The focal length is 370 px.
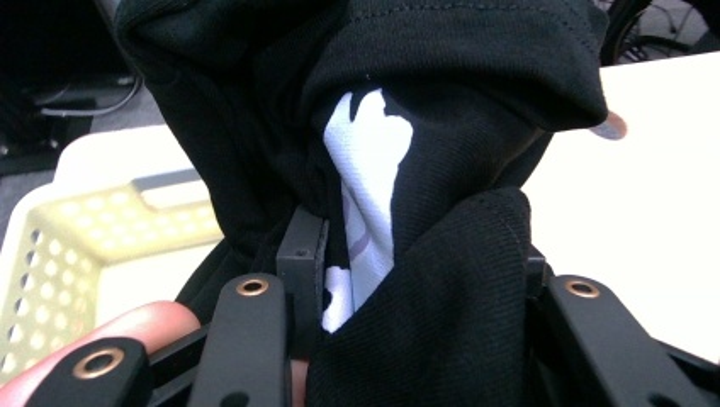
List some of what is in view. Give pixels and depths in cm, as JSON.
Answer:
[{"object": "garment", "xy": [474, 102], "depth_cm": 6.4}, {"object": "perforated basket", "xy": [94, 229], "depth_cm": 26.0}]

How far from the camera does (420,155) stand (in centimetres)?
6.4

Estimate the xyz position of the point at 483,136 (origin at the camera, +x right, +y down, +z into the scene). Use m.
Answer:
(0.021, -0.012, 0.063)

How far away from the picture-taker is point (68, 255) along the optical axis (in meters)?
0.252

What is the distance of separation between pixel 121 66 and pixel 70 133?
0.273 metres

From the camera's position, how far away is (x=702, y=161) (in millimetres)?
370

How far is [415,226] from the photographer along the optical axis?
66mm

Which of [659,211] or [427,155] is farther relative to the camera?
[659,211]

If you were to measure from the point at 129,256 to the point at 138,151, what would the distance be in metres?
0.119

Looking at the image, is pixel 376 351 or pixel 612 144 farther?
pixel 612 144

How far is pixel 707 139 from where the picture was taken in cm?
38.6

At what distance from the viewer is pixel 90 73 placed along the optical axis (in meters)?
1.140

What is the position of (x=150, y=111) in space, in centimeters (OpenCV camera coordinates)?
(-71.1, -31.5, 124.2)

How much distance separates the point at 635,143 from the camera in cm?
38.0

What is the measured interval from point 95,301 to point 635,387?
323mm

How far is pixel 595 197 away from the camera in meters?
0.341

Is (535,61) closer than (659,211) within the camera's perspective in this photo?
Yes

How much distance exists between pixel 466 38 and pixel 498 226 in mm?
33
